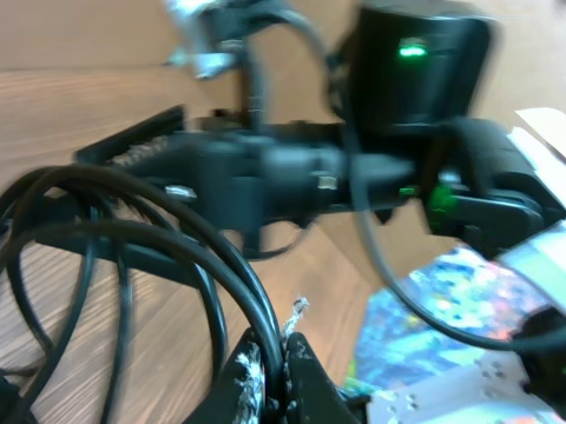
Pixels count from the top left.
Please report the distance between the lens and pixel column 171, row 319. Answer in centimetres. Digits only.
56.0
Who is nearer to the camera, pixel column 170, row 401 or pixel column 334, row 173?
pixel column 334, row 173
Is pixel column 124, row 20 or pixel column 553, row 382 the nearer one?
pixel column 553, row 382
Along the viewing direction, how far away is pixel column 495, row 257? Answer in centimetres. Digits only.
24.6
Distance between pixel column 124, row 20 and pixel column 495, row 257 please
Answer in centimetres. Digits only.
75.5
camera to pixel column 428, row 283 distance pls
Answer in centimetres. Digits only.
99.4
Compute the norm of the vector from pixel column 334, row 173 to pixel column 170, row 401. Answer in centimetres. Digits only.
41.8
